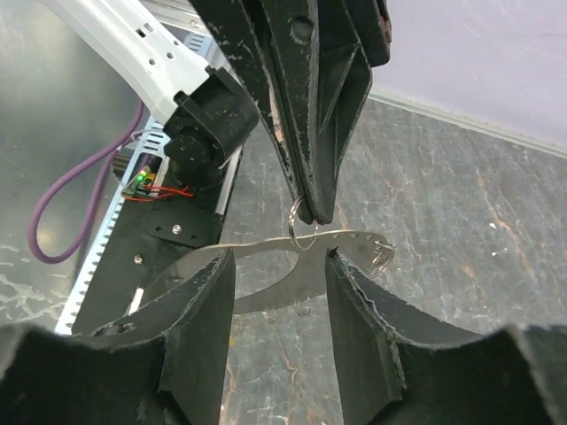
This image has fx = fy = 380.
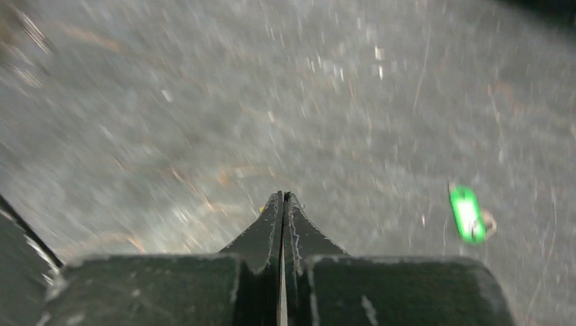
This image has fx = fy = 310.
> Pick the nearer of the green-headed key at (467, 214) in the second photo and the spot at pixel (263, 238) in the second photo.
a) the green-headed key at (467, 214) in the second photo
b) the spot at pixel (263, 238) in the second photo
b
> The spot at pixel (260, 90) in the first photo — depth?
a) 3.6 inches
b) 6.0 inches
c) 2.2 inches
b
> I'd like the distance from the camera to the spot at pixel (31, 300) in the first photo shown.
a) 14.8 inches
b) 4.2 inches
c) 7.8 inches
a
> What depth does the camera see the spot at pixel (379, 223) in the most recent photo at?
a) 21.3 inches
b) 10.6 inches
b
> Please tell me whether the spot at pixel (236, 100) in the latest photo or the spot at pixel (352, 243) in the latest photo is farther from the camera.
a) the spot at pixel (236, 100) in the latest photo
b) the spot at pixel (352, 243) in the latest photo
a
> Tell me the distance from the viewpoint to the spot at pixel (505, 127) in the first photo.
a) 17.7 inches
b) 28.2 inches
b
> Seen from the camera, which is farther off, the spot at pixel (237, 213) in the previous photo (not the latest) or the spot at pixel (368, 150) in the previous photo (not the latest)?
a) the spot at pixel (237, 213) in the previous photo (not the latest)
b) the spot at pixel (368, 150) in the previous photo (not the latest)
b
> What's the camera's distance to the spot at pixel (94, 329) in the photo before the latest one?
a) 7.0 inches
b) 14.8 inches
b
